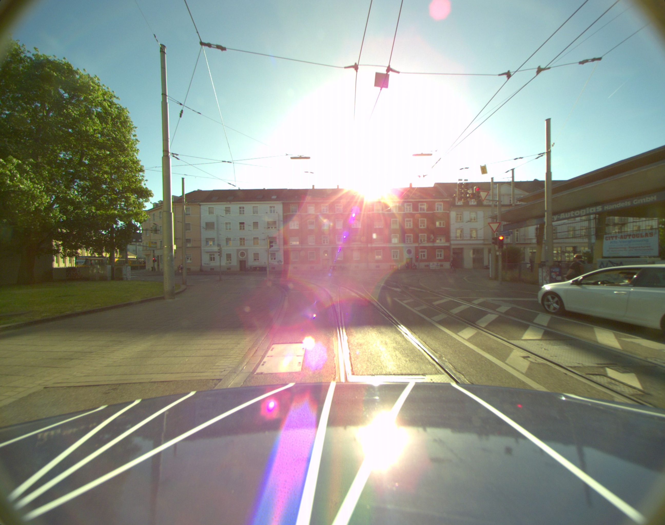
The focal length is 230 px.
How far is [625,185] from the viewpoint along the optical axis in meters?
9.57

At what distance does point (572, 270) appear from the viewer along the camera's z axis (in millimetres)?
8614

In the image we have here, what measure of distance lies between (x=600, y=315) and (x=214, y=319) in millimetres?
10109

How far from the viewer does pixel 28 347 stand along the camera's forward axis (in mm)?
4936

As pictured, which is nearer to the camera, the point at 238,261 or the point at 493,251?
the point at 493,251

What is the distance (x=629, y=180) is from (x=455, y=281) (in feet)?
35.5

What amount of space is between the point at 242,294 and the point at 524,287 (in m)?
16.5

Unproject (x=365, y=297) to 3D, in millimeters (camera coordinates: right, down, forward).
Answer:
(1485, 1532, 10972)

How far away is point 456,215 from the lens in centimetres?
5051

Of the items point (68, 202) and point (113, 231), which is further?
point (113, 231)

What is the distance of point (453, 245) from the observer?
50.6 meters

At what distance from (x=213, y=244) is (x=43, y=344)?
49.5 m

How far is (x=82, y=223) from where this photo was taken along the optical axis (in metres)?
15.6

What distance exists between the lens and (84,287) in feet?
49.1

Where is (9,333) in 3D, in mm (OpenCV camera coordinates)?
(-7836, 1646, 5644)

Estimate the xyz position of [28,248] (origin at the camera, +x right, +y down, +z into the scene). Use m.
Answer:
(-21.64, -1.17, 16.54)

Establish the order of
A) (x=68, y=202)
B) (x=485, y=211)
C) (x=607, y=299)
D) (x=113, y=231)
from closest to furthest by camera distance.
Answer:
(x=607, y=299) < (x=68, y=202) < (x=113, y=231) < (x=485, y=211)

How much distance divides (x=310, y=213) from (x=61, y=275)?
3734 centimetres

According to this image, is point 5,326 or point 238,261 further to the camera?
point 238,261

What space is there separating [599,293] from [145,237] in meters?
73.4

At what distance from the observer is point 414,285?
15595 mm

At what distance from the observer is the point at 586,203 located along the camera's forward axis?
11.6 meters

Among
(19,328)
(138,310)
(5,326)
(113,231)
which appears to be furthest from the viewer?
(113,231)
